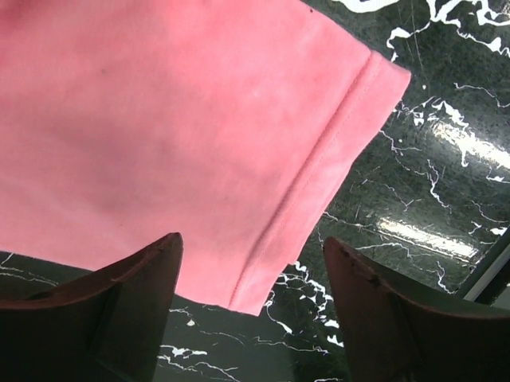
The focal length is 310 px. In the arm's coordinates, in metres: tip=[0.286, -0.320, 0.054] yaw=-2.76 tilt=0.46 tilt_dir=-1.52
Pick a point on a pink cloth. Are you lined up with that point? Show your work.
Pink cloth: at (213, 122)
Spot straight below the gripper: (242, 199)
Error right in the picture ≈ -0.015 m
Error up in the picture ≈ 0.046 m
Picture right, in the arm's axes = (cos(yaw), sin(yaw)) = (cos(-2.76), sin(-2.76)) = (-0.928, -0.372)
Picture up, in the arm's axes = (-sin(yaw), cos(yaw)) = (0.372, -0.928)
Move = error right × picture right + error up × picture up = -0.015 × (-0.928, -0.372) + 0.046 × (0.372, -0.928) = (0.031, -0.037) m
Goal = tip + move = (0.286, -0.320) + (0.031, -0.037) = (0.317, -0.357) m
Length of the move = √(0.031² + (-0.037)²) = 0.048 m
Lined up (within 0.02 m)? 0.048 ≥ 0.02, so no
